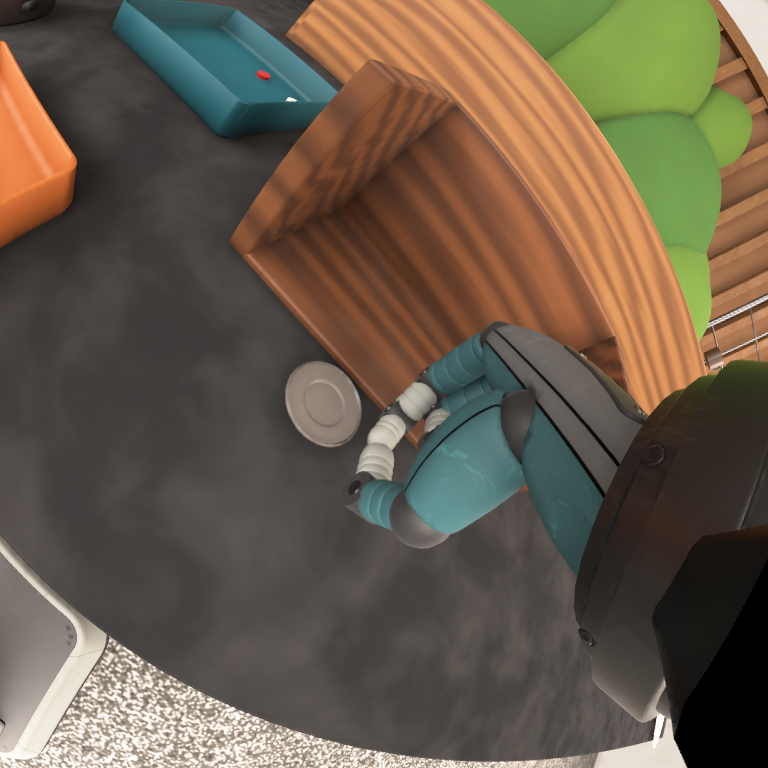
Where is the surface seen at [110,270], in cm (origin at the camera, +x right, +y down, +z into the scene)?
(-12.1, -5.0, 12.0)

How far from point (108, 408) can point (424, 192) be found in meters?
0.219

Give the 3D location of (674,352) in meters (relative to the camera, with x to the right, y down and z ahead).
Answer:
(0.436, -0.047, 0.411)

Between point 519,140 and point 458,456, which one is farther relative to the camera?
point 519,140

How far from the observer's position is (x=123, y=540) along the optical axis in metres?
0.095

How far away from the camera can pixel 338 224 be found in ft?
0.758

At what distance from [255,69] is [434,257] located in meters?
0.274

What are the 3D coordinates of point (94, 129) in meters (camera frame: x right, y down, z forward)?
(-0.171, -0.150, 0.121)

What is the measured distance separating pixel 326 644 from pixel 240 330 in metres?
0.152

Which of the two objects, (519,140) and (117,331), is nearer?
(117,331)

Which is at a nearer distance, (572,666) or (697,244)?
(572,666)

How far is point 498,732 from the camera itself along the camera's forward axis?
0.549ft

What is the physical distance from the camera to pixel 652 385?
18.04 inches

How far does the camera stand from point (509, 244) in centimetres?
21.6

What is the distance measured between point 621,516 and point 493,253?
219mm

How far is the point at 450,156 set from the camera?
0.193 m

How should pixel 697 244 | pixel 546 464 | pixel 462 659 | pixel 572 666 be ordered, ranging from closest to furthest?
1. pixel 546 464
2. pixel 462 659
3. pixel 572 666
4. pixel 697 244

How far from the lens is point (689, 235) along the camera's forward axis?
2.915 ft

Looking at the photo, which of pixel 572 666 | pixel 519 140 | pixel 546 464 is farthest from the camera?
pixel 519 140

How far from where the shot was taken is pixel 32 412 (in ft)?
0.275

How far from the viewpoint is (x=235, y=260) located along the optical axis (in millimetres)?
170

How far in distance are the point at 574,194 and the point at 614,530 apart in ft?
1.498

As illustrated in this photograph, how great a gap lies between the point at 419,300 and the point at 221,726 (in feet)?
3.487
